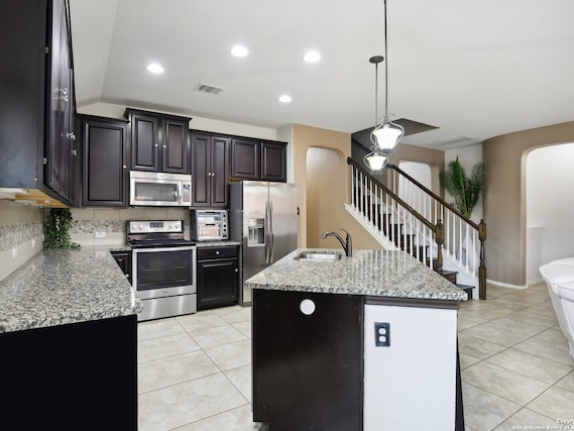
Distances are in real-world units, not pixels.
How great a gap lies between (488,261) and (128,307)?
671 cm

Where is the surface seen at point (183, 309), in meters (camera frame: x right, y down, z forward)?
(-1.32, 1.19, 4.09)

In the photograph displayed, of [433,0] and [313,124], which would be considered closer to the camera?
[433,0]

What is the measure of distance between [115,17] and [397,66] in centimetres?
247

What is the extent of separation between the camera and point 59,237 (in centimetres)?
365

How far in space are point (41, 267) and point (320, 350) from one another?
2.09m

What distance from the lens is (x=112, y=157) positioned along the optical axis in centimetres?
386

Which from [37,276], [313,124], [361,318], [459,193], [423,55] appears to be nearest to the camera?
[361,318]

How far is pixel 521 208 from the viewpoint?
572 cm

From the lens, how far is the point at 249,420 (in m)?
2.05

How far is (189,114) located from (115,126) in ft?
3.49

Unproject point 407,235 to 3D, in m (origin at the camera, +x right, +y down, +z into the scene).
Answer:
(2.09, 0.35, 5.77)

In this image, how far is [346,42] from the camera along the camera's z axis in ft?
9.02

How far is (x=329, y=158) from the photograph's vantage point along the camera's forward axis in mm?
6218

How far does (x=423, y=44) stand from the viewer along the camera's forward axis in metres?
2.79

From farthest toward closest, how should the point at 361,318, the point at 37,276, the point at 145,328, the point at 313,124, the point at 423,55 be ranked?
the point at 313,124, the point at 145,328, the point at 423,55, the point at 37,276, the point at 361,318

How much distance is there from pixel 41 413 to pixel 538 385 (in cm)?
319

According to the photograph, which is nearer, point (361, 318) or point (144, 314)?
point (361, 318)

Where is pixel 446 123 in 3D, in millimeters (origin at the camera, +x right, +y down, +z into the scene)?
(2490, -1438, 5196)

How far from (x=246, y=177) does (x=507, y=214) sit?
4.66 meters

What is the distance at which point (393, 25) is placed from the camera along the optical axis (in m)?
2.51

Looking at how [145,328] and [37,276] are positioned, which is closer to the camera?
[37,276]

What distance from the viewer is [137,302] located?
1.45 m
